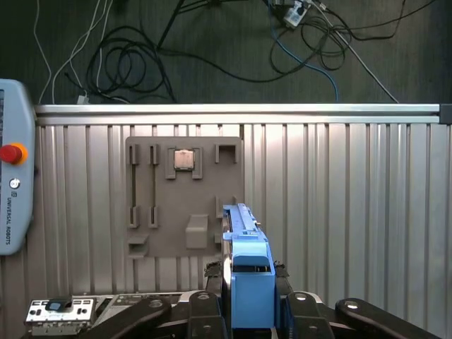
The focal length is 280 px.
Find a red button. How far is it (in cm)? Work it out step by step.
Location: (10, 153)
Edge pixels: (11, 145), (11, 163)
Span in pixels = 163 - 145 = 18 px
True span ≈ 2.9 cm
Distance = focal length * true span / span in pixels = 280 * 2.9 / 18 = 45.1 cm
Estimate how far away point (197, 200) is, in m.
0.503
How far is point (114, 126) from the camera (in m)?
0.502
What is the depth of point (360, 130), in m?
0.523
